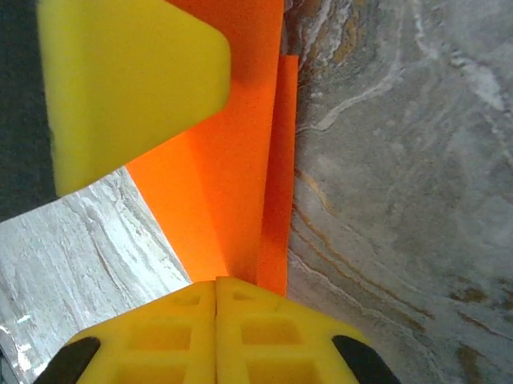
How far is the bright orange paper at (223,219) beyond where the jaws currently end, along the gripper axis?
Around 11 millimeters to go.
